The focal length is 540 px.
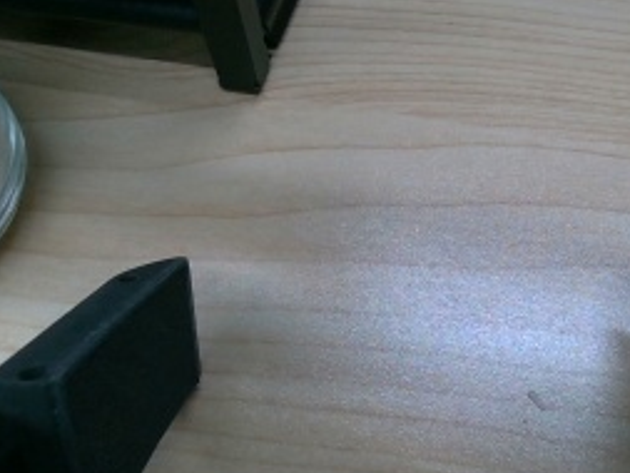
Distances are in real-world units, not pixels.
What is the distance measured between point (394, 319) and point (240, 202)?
0.097 ft

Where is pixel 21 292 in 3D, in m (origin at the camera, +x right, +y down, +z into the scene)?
(-0.042, 0.008, 0.083)

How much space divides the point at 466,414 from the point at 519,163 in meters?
0.038

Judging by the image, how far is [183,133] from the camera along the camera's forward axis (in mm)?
91

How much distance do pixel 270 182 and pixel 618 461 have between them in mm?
61

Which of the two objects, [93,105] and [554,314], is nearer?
[554,314]

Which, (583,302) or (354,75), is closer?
(583,302)

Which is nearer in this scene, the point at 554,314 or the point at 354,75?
the point at 554,314

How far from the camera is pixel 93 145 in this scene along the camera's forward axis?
9.3 centimetres

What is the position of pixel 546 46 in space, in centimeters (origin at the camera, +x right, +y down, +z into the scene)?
(4.0, -3.3, 8.9)

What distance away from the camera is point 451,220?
77 millimetres

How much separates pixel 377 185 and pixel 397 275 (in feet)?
0.049

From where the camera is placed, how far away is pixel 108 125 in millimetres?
94

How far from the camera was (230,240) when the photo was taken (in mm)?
81

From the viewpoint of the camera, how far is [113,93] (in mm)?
97

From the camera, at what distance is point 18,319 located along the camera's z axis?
0.081 meters

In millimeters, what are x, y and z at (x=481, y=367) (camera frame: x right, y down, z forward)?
(22, 17, 68)

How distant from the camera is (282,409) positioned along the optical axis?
70mm

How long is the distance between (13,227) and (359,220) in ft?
0.172

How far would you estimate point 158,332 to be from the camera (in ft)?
0.181

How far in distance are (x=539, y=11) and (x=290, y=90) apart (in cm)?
4.7
